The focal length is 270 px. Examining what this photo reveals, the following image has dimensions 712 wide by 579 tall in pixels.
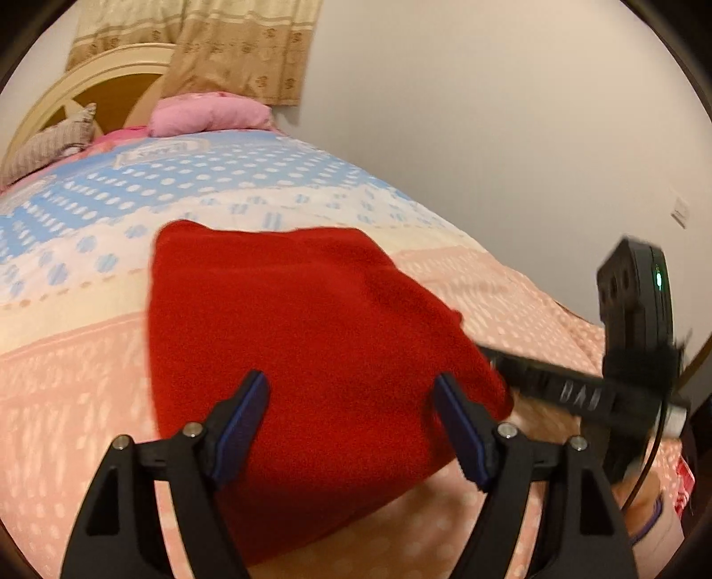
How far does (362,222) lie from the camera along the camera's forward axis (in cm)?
37.6

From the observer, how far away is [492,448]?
67 mm

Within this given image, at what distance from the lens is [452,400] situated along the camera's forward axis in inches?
3.73

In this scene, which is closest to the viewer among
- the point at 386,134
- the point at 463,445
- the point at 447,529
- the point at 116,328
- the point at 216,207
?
the point at 463,445

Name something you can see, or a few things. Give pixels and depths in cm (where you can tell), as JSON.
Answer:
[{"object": "bedspread", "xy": [67, 356]}, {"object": "red knitted garment", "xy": [303, 339], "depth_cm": 15.5}]

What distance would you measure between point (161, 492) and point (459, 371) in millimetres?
181

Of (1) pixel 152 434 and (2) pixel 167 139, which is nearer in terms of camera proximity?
(1) pixel 152 434

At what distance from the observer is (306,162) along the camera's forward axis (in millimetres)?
603

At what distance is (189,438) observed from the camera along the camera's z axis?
0.07m

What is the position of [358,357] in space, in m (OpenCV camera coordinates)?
(0.005, 0.029, 0.151)

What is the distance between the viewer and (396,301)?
19.3cm

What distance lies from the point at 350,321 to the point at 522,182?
123.1 centimetres

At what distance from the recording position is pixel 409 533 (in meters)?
0.10

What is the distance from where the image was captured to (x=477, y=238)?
1.24 meters

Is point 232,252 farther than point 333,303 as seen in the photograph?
Yes

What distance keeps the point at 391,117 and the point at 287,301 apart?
1.69 m

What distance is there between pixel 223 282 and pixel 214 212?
0.20 metres

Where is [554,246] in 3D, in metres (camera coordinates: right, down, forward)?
(0.898, -0.253, 0.922)
